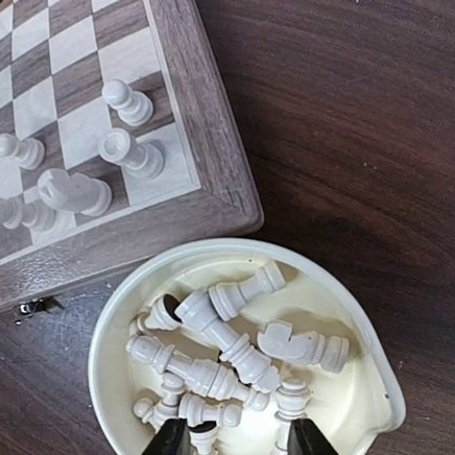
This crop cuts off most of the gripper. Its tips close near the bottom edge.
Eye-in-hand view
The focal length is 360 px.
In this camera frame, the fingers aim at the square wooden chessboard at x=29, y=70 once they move up.
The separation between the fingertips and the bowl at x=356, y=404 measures 7 cm.
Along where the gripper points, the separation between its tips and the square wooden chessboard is 13 cm.
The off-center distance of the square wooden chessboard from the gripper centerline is 12 cm to the left.
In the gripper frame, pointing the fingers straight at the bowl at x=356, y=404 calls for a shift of 5 cm to the right and 3 cm down.
